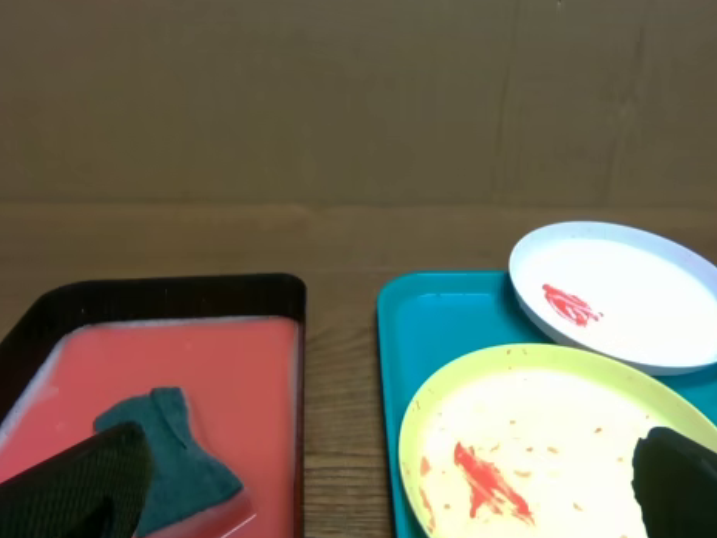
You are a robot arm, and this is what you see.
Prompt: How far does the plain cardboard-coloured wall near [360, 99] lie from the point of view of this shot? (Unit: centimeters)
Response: 56.7

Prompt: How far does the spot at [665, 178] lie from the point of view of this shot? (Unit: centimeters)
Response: 59.6

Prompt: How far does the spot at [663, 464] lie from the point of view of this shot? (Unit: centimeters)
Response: 8.3

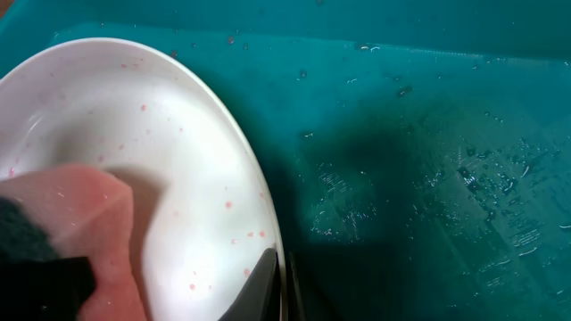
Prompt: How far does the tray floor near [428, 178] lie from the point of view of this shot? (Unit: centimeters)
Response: 9.1

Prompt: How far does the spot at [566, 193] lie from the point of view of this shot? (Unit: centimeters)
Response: 8.0

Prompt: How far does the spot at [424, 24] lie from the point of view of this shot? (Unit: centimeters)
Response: 9.3

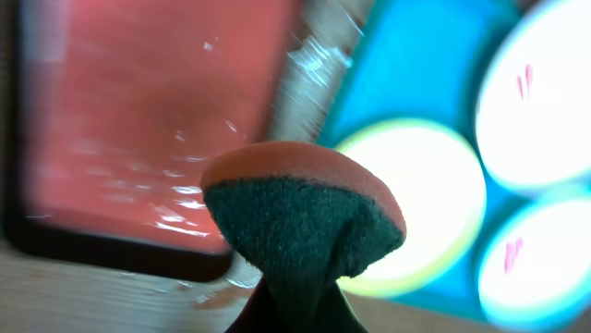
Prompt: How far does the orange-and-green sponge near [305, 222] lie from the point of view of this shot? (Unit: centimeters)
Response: 6.8

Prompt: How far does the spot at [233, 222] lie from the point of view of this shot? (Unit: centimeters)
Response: 7.1

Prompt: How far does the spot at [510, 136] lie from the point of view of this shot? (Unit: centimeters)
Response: 29.7

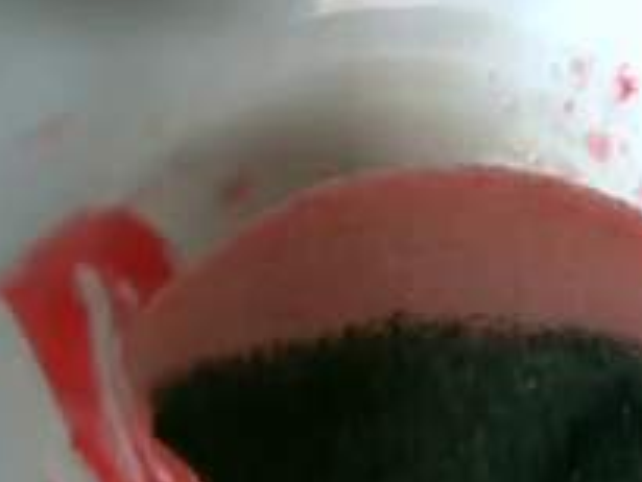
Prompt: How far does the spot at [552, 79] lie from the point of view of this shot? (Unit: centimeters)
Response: 14.4

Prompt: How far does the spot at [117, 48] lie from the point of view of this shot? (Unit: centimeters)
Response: 13.8

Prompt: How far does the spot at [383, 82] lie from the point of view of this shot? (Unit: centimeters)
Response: 14.2

